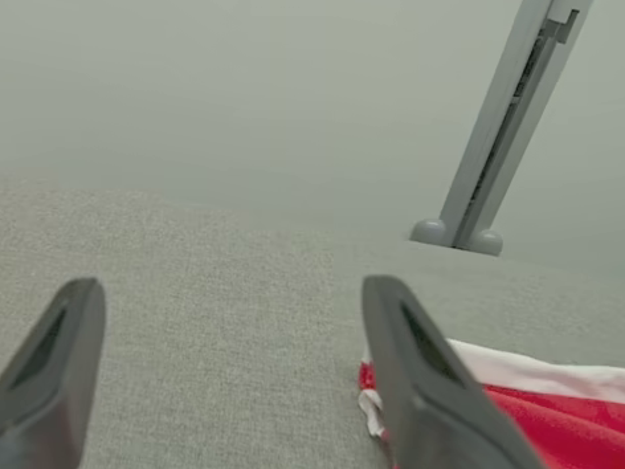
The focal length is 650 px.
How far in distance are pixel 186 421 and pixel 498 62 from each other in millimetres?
577

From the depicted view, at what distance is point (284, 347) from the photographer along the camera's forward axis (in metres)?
0.309

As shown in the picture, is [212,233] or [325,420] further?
[212,233]

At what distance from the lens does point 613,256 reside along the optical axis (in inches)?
33.10

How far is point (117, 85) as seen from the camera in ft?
2.273

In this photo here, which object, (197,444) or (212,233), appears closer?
(197,444)

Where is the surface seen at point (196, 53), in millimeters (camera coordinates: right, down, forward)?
(-123, -191, 682)

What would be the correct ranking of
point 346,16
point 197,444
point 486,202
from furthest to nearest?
point 486,202, point 346,16, point 197,444

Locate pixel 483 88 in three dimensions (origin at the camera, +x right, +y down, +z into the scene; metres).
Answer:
(0.185, -0.158, 0.723)

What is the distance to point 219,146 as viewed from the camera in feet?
2.420

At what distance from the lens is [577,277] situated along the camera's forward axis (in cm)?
46.8

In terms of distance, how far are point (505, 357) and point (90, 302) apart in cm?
24.8

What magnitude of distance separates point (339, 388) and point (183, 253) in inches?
4.89

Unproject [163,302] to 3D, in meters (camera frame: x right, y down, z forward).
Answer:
(-0.073, 0.034, 0.318)

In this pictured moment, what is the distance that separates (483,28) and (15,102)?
0.512 m

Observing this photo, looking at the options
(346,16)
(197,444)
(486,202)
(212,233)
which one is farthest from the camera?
(486,202)

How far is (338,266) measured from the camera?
39.3cm

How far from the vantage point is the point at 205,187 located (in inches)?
29.97

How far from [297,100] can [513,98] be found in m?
0.238

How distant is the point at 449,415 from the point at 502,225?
2.520 ft

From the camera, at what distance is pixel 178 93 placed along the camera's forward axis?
702 millimetres

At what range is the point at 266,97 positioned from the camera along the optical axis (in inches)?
27.98
